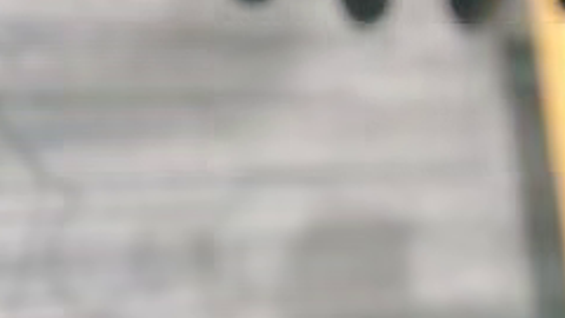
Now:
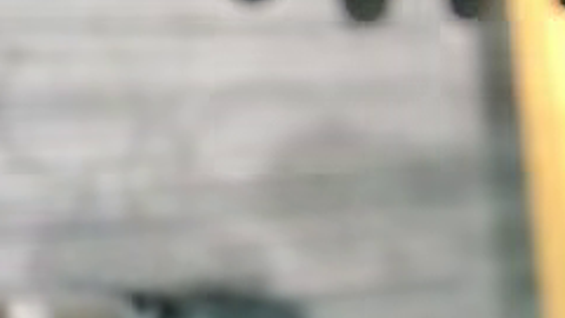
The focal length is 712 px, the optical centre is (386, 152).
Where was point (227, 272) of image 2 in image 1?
out of view
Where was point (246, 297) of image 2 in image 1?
out of view
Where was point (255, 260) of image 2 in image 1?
out of view
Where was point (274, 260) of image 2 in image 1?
out of view
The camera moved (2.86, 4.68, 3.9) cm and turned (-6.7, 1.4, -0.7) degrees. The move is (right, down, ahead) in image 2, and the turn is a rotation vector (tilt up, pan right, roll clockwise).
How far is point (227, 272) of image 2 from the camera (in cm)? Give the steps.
Same point in image 1: out of view, so can't triangulate
Estimated depth: about 52.5 cm
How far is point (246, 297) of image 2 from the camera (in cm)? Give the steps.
Same point in image 1: out of view, so can't triangulate
Estimated depth: about 52.5 cm
